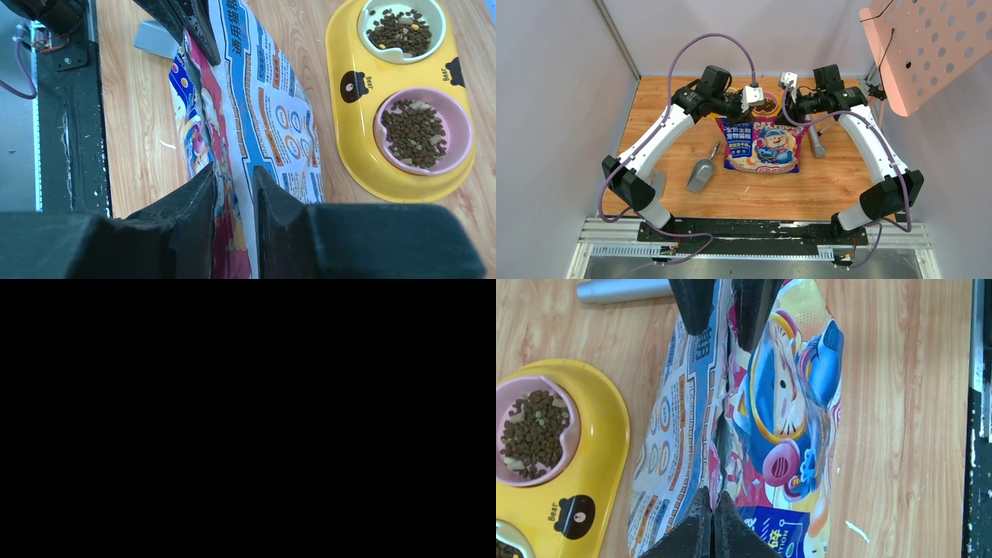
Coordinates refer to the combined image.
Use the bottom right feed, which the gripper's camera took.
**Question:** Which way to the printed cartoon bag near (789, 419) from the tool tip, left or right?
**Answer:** right

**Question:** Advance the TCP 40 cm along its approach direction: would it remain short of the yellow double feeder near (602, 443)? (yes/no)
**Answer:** no

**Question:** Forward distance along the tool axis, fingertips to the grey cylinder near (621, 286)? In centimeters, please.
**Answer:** 35.8 cm

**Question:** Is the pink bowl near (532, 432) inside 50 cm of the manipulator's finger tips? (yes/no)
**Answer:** yes

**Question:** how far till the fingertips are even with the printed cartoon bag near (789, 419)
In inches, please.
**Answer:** 3.1 in

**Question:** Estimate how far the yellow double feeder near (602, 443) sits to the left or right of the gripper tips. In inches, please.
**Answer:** left: 5.2 in

